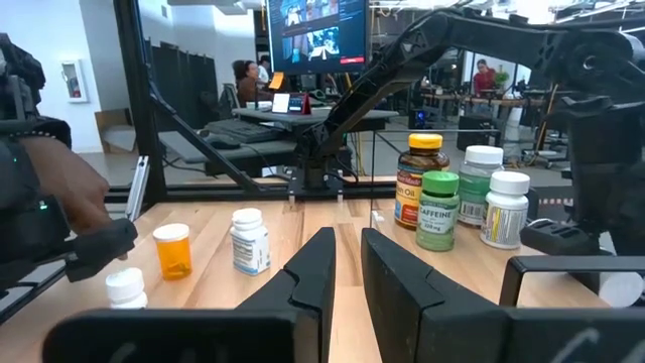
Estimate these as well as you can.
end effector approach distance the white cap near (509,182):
11.1 inches
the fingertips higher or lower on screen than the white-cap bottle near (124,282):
higher
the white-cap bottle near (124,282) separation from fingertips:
12.2 inches
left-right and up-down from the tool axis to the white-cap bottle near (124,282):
left: 8.1 inches, down: 6.0 inches
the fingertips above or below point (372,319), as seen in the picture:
above
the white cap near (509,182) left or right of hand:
right
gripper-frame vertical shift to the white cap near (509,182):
down: 3.3 inches
